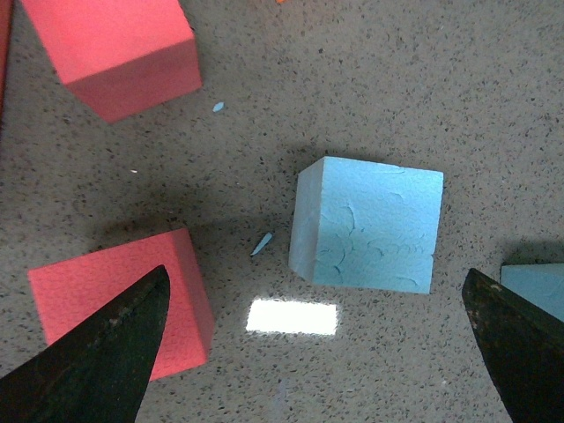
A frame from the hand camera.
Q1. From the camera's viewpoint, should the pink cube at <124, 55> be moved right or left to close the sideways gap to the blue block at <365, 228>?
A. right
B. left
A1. A. right

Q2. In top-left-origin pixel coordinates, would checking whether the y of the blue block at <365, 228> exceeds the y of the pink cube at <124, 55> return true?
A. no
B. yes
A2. B. yes

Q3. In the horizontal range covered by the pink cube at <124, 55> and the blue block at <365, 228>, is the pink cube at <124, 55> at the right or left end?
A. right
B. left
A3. B. left

